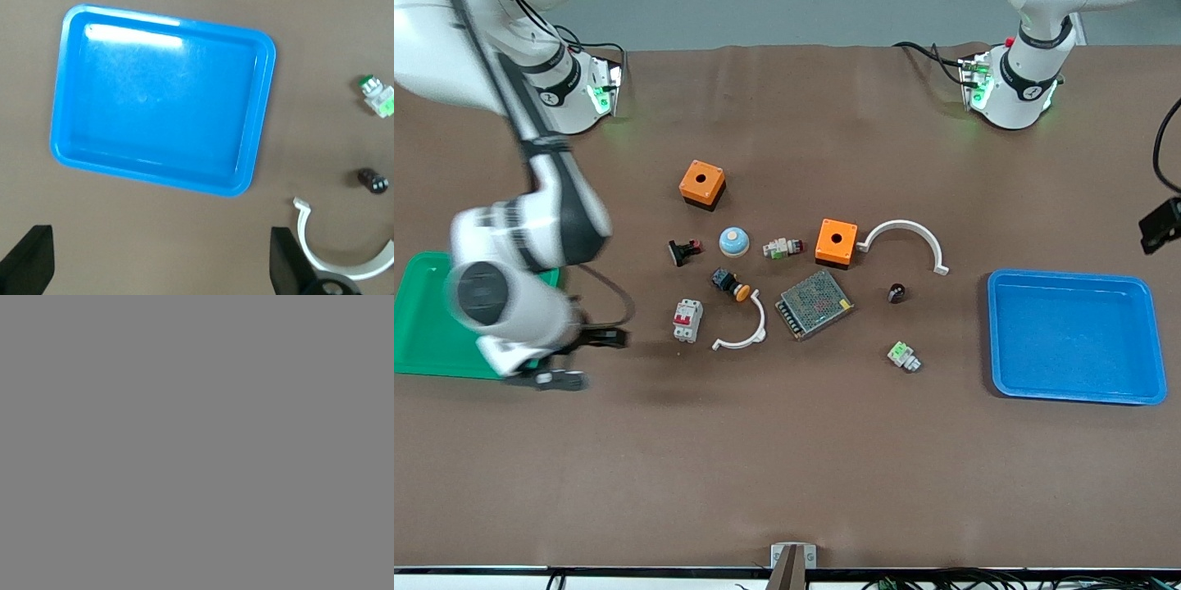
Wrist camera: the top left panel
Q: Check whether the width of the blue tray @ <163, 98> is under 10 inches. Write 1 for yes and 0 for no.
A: 0
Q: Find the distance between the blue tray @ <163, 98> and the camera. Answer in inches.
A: Roughly 23.8 inches
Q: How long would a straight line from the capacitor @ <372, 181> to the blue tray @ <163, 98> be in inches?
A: Roughly 13.7 inches
